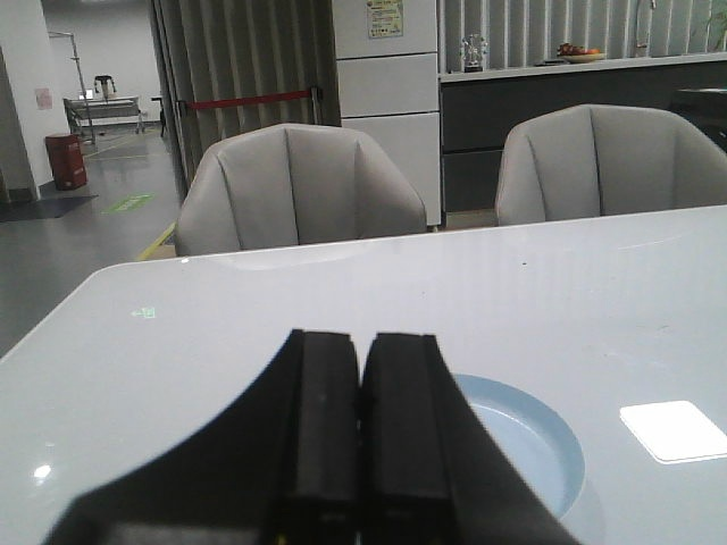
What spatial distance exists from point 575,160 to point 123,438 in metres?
0.950

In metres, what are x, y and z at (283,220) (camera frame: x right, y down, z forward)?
(-0.168, -0.055, 1.154)

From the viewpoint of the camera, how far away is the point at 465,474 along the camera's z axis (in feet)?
0.244

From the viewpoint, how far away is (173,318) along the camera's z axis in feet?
2.213

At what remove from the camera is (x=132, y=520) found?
0.061 metres

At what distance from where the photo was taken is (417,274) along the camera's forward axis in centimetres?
75.1

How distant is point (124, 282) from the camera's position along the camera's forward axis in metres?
0.814

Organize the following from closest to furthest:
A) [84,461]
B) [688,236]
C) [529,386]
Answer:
[84,461], [529,386], [688,236]

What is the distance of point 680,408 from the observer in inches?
16.98

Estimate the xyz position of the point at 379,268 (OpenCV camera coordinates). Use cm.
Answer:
(2.2, 3.0, 78.2)

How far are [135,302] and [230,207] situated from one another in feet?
1.326

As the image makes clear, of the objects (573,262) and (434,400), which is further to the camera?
(573,262)

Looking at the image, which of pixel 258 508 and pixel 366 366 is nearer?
pixel 258 508

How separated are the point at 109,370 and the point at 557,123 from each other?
0.926 metres

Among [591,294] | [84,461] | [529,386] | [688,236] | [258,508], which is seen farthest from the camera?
[688,236]

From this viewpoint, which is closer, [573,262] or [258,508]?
[258,508]

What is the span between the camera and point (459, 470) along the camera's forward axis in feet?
0.246

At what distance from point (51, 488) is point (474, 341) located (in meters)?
0.377

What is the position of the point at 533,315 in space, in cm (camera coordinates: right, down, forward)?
(18.3, 7.3, 60.4)

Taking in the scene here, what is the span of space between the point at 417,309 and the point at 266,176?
60.8 cm

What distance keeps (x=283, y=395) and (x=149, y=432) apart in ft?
1.374

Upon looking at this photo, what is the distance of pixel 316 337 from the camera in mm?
110

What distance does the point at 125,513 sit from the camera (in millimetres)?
63
